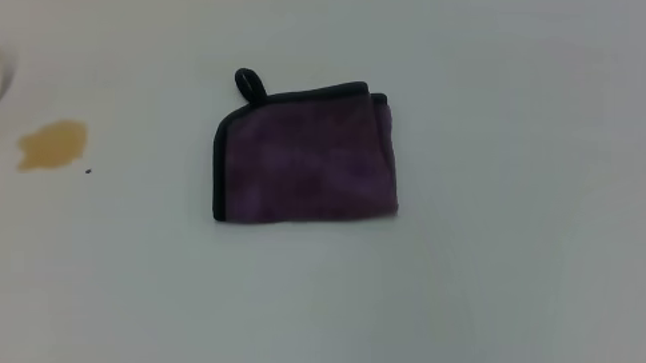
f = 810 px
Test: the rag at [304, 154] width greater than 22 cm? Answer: no
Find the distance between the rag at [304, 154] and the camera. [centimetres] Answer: 57.6
